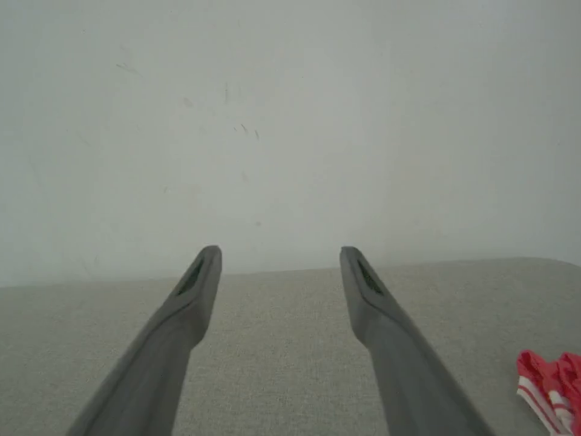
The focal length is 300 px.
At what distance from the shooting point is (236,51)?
16.44 inches

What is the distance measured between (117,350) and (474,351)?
360 millimetres

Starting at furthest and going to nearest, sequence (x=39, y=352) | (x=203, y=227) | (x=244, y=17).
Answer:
(x=203, y=227)
(x=244, y=17)
(x=39, y=352)

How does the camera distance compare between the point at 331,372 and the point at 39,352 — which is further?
the point at 39,352

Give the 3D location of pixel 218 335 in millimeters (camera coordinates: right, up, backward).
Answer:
(-79, -129, -324)

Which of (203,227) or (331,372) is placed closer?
(331,372)

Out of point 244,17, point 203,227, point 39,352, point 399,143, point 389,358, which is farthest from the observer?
point 203,227

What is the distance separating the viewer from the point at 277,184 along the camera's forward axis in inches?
19.88

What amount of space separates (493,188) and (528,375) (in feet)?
1.096

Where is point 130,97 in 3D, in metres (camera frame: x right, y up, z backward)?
(-0.252, 0.189, -0.457)

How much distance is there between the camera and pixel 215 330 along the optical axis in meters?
0.332

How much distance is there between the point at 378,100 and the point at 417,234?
0.779 ft

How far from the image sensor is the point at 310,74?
1.393 feet

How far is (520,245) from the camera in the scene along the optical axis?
20.23 inches

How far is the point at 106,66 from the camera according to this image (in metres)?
0.438

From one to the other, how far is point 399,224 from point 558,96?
0.286 m

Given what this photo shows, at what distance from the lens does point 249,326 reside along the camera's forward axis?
1.097 ft

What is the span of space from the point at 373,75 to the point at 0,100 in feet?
2.025

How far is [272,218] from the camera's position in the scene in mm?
533

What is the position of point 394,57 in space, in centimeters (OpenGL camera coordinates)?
(14.3, 22.2, -40.9)

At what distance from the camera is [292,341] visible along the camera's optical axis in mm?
304

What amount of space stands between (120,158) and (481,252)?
0.653 metres

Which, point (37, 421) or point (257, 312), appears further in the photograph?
point (257, 312)
